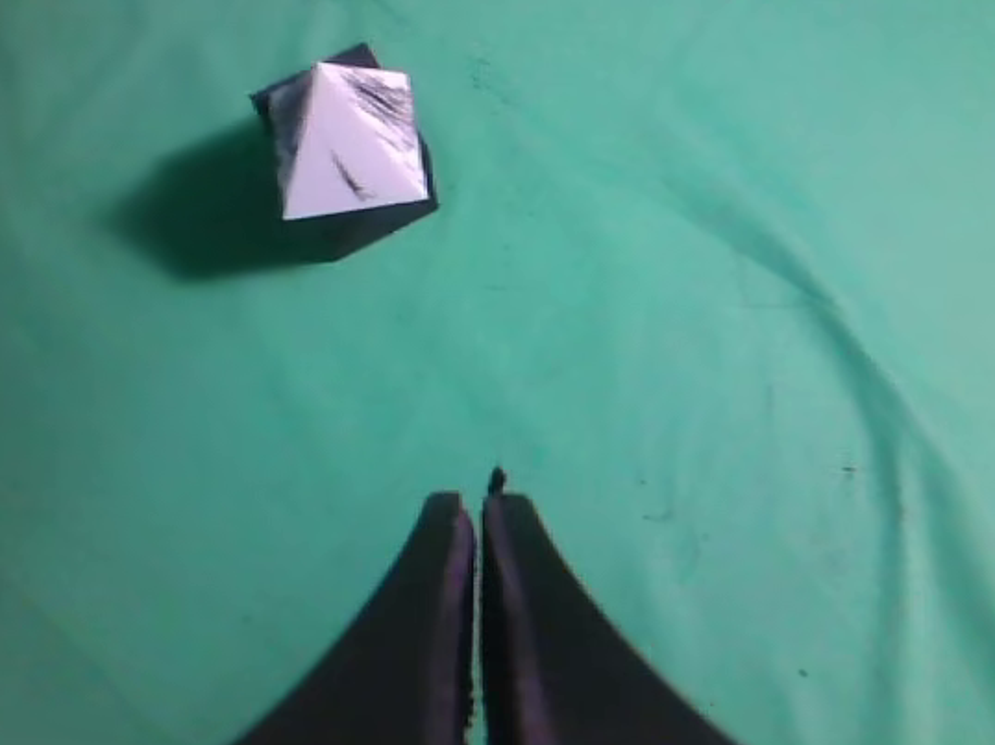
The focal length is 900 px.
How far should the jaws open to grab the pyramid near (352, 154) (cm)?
About 6.0 cm
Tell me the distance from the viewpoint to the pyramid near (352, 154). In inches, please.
About 14.3 in
